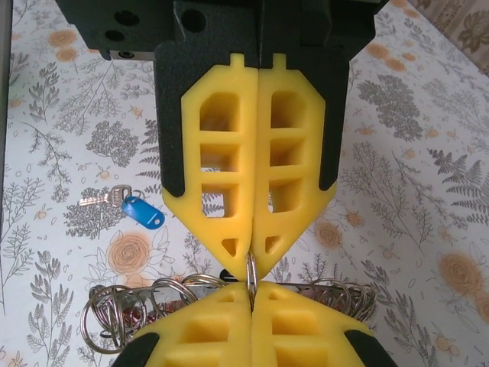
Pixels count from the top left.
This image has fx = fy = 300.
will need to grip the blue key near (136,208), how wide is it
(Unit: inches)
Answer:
Close to 0.8 inches.
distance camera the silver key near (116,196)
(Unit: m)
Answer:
It's 0.318 metres away.
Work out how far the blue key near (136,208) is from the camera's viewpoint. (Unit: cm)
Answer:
Maybe 30.9 centimetres.
